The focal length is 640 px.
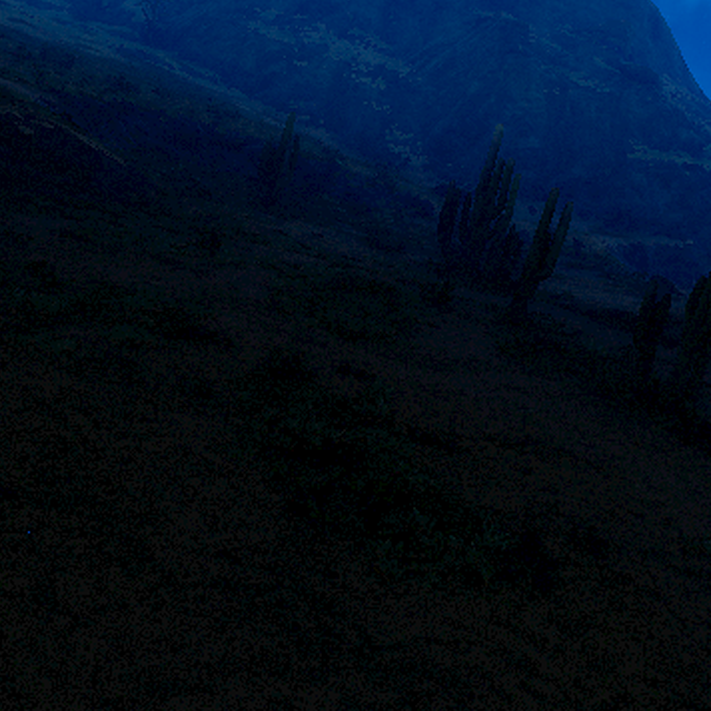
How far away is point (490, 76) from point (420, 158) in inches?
587

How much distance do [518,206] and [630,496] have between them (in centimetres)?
4469

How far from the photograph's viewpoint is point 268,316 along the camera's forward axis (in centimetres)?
1173

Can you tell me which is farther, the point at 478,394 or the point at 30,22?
the point at 30,22

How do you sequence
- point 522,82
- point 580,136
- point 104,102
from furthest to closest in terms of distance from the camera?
point 522,82
point 580,136
point 104,102

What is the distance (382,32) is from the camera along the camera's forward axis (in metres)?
74.0

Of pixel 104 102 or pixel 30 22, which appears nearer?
pixel 104 102

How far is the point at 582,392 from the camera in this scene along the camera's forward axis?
38.6 ft

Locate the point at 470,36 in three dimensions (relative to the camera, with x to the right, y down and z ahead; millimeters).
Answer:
(12473, -34495, 67796)

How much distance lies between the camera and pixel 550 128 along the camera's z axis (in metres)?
55.6

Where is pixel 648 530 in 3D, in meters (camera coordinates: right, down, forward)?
(3.15, 1.88, 6.89)

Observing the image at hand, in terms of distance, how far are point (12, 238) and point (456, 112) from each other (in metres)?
52.1

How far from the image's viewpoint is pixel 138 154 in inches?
1107

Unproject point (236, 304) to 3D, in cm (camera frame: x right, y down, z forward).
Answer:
(-222, -96, 1202)

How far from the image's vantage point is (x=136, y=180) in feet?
69.0

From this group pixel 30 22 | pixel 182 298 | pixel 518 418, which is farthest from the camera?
pixel 30 22

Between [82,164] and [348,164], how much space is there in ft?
72.8

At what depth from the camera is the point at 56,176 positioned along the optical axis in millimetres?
17846

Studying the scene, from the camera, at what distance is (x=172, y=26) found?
6666 centimetres

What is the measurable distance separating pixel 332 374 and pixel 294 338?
5.34 ft

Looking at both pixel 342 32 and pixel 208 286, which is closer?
pixel 208 286

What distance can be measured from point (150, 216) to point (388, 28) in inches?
2595

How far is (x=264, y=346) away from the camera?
32.7ft
